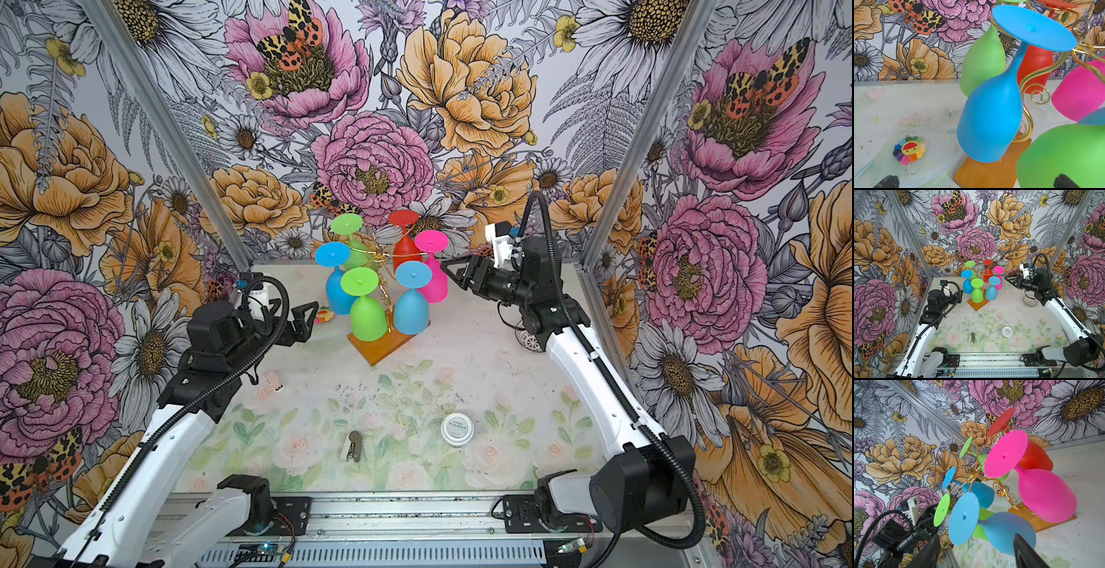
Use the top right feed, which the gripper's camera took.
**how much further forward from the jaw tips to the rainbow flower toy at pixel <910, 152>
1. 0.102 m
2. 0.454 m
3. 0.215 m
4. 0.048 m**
3

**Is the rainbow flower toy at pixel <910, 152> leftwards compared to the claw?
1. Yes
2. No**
1

